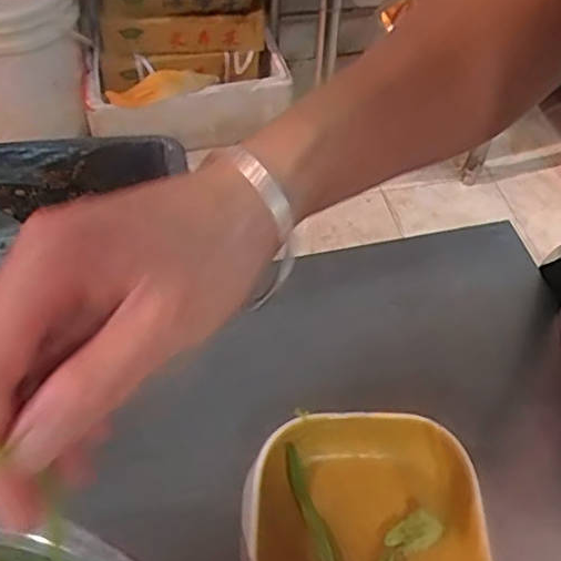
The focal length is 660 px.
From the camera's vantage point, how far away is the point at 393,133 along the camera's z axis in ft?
0.840

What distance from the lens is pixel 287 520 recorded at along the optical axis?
13.54 inches

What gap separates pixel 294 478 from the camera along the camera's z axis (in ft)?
1.188

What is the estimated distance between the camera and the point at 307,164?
224 mm

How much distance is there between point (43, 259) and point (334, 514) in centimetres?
24.1

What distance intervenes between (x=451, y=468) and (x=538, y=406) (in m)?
0.113

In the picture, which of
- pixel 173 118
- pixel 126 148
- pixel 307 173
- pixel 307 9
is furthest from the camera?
pixel 307 9

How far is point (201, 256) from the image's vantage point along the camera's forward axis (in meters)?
0.195

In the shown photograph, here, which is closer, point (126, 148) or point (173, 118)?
point (126, 148)

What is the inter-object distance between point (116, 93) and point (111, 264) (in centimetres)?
136.5

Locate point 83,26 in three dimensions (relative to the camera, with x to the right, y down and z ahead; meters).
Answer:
(-0.417, -0.540, 1.405)

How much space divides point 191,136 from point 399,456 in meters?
1.282

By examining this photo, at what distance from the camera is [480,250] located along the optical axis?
0.498m

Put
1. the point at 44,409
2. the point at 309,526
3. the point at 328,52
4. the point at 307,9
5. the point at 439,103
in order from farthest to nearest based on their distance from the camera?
the point at 307,9, the point at 328,52, the point at 309,526, the point at 439,103, the point at 44,409

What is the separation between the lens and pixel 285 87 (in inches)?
62.07

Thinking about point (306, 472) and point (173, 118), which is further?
point (173, 118)

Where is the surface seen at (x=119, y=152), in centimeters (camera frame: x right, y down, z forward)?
(-19.6, -15.6, 80.9)

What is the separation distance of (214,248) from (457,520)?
229mm

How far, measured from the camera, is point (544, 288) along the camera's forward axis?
0.483 m

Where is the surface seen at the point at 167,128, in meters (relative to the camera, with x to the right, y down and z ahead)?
(-0.255, -0.347, 1.506)

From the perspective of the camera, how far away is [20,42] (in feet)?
4.239

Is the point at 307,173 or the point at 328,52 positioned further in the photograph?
the point at 328,52
